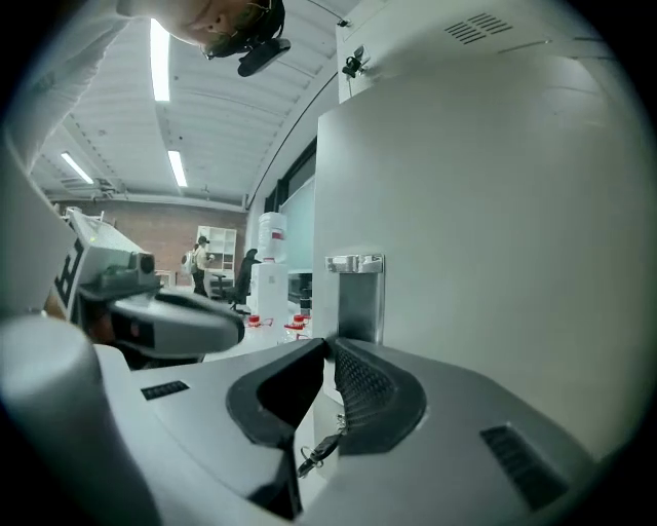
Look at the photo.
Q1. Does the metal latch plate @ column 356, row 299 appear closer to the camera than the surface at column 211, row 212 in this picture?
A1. yep

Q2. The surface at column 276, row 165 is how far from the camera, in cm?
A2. The camera is 239.4 cm from the surface at column 276, row 165.

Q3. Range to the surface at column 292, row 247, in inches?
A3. It's about 87.5 in away.

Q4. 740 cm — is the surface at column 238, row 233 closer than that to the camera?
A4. yep

